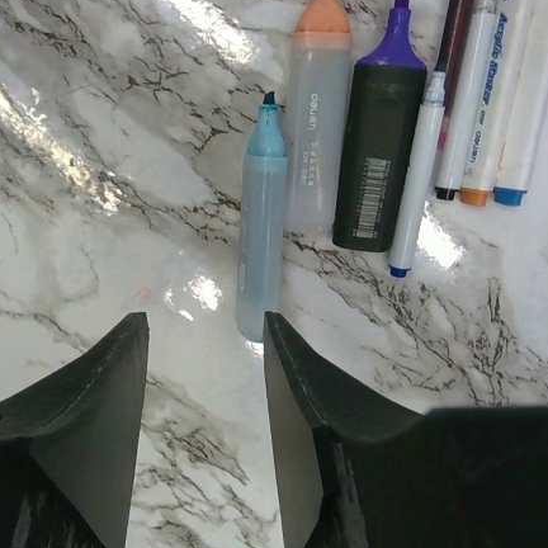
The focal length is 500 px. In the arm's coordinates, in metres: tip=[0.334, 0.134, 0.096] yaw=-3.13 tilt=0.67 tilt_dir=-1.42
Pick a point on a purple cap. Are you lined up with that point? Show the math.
Purple cap: pixel (395, 52)
Going straight down, the gripper lands at: (231, 265)
Offset right in the picture ≈ 0.065 m
Offset up in the picture ≈ 0.087 m
Picture right, in the arm's axes = (cos(yaw), sin(yaw)) = (cos(-3.13), sin(-3.13)) = (-1.000, -0.012)
Picture up, in the arm's axes = (-sin(yaw), cos(yaw)) = (0.012, -1.000)
Move = offset right × picture right + offset up × picture up = 0.065 × (-1.000, -0.012) + 0.087 × (0.012, -1.000) = (-0.064, -0.088) m
New position = tip + move = (0.334, 0.134) + (-0.064, -0.088) = (0.270, 0.046) m
Length of the move = √((-0.064)² + (-0.088)²) = 0.109 m
Lined up (within 0.02 m)? 0.109 ≥ 0.02, so no
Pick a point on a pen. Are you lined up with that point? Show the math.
Pen: pixel (431, 110)
Going straight down, the gripper lands at: (231, 265)
Offset right in the picture ≈ 0.079 m
Offset up in the picture ≈ 0.065 m
Picture right, in the arm's axes = (cos(yaw), sin(yaw)) = (cos(-3.13), sin(-3.13)) = (-1.000, -0.012)
Picture up, in the arm's axes = (-sin(yaw), cos(yaw)) = (0.012, -1.000)
Move = offset right × picture right + offset up × picture up = 0.079 × (-1.000, -0.012) + 0.065 × (0.012, -1.000) = (-0.078, -0.066) m
New position = tip + move = (0.334, 0.134) + (-0.078, -0.066) = (0.256, 0.068) m
Length of the move = √((-0.078)² + (-0.066)²) = 0.102 m
Lined up (within 0.02 m)? 0.102 ≥ 0.02, so no
